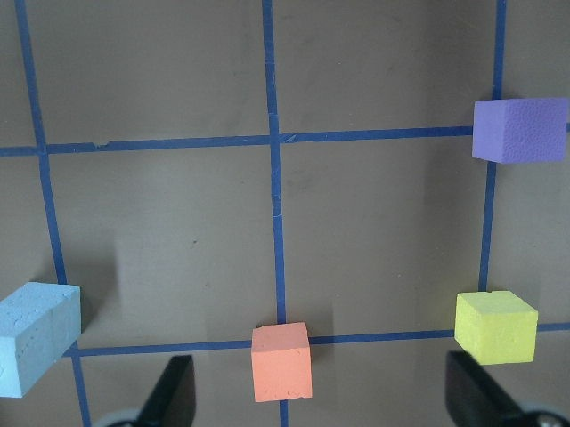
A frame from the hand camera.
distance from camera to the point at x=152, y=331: 48 centimetres
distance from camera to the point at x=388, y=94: 43 centimetres
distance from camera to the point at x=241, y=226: 46 centimetres
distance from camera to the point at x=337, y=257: 47 centimetres
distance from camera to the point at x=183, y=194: 45 centimetres
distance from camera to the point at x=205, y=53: 42 centimetres
